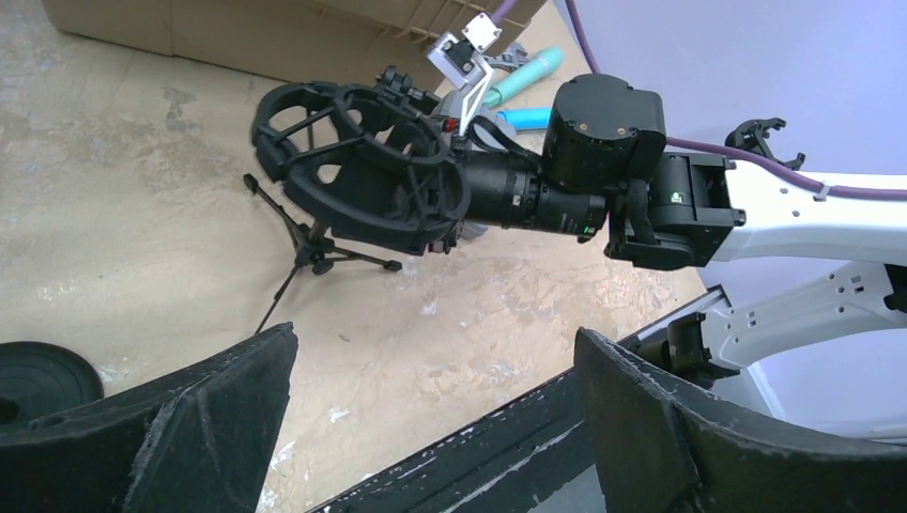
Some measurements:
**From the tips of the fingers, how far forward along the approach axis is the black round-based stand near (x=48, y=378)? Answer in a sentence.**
Only counting the approach direction, the black round-based stand near (x=48, y=378) is forward of the fingertip plane by 9 centimetres.

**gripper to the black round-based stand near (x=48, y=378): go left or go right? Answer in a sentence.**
Aligning the TCP with the black round-based stand near (x=48, y=378) requires a shift to the left.

